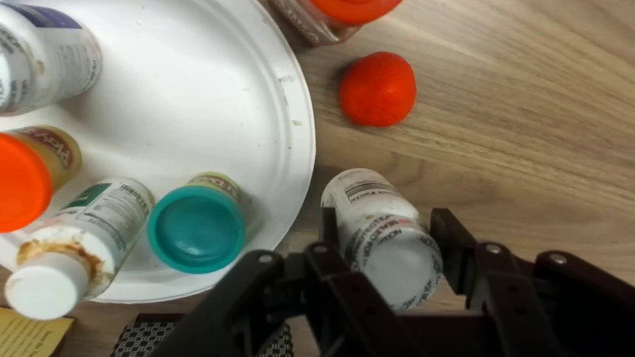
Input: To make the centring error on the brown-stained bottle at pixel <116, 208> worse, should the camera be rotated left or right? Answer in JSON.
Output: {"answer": "right"}
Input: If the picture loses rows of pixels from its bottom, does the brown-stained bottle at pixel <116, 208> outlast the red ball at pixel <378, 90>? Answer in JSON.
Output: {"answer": "no"}
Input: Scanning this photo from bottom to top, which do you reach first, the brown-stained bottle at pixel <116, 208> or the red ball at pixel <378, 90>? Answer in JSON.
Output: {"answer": "the brown-stained bottle"}
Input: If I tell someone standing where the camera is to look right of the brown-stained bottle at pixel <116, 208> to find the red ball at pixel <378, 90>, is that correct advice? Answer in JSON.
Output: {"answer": "yes"}
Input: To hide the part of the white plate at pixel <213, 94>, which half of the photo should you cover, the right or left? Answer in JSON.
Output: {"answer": "left"}
